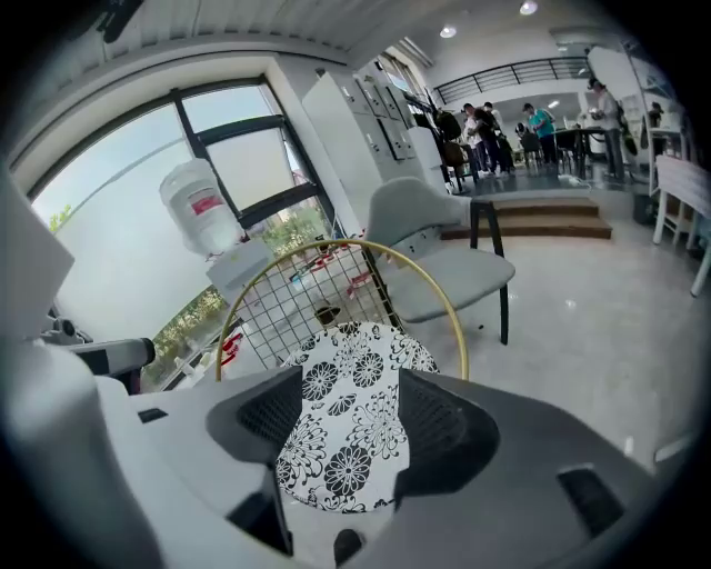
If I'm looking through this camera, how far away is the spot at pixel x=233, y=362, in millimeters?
Around 670 millimeters
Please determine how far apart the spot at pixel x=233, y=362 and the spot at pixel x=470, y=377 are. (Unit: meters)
Around 1.068 meters
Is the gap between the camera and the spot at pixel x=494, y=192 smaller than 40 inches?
No
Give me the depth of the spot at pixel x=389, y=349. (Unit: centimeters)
Around 36.1 centimeters
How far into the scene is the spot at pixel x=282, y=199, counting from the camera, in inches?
Around 52.7 inches
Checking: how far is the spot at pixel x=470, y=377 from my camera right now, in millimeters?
Around 568 millimeters
